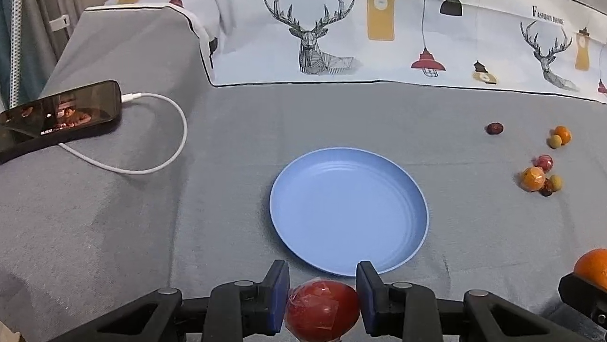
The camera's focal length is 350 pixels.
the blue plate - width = 20 cm.
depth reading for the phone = 29 cm.
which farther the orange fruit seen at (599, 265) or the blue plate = The blue plate.
